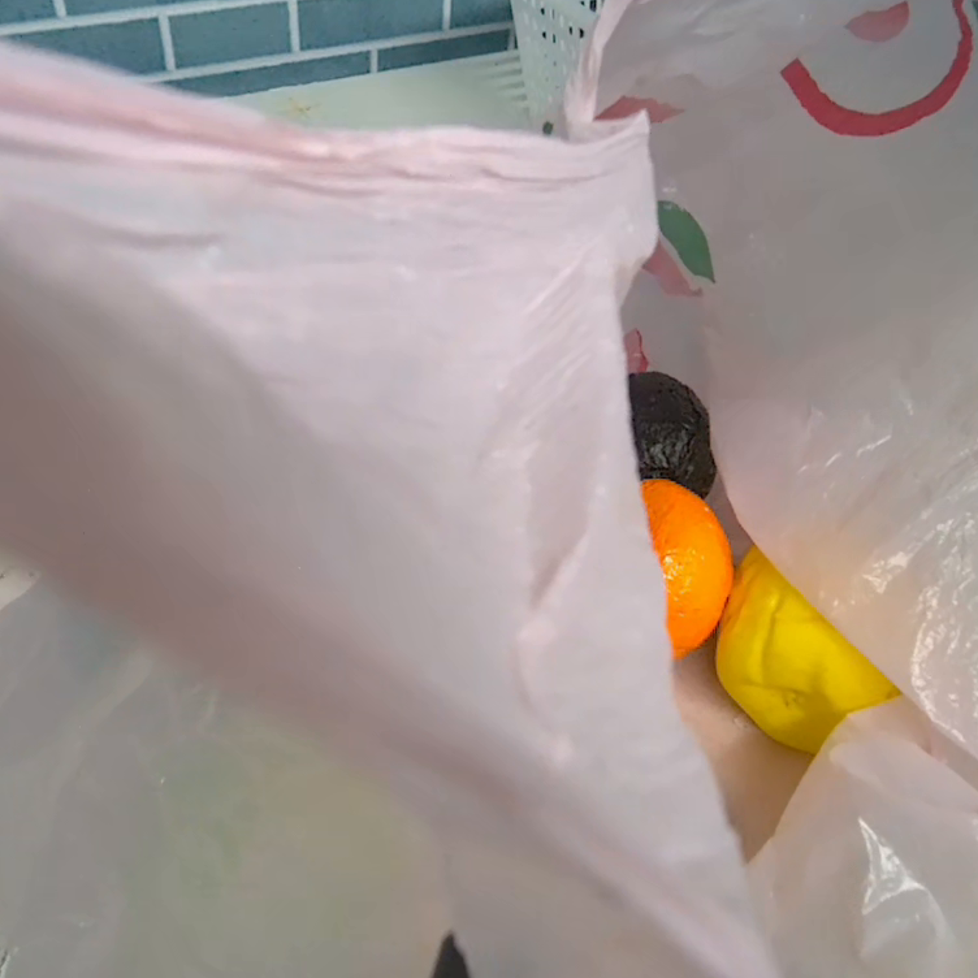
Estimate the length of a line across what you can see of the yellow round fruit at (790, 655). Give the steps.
Physical size ≈ 4.0 cm
Edges: (740, 706), (827, 619)
Apparent size = √((827 − 740)² + (706 − 619)²) = 123 px
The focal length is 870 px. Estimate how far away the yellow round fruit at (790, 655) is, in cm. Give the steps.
Depth = focal length × physical size / apparent size = 870 × 4.0 / 123 = 28.3 cm
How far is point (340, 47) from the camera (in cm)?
67.5
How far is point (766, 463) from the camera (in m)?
0.283
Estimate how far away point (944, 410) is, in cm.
24.7
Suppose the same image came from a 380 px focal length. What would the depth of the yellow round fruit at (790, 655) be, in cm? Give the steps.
Depth = focal length × physical size / apparent size = 380 × 4.0 / 123 = 12.4 cm
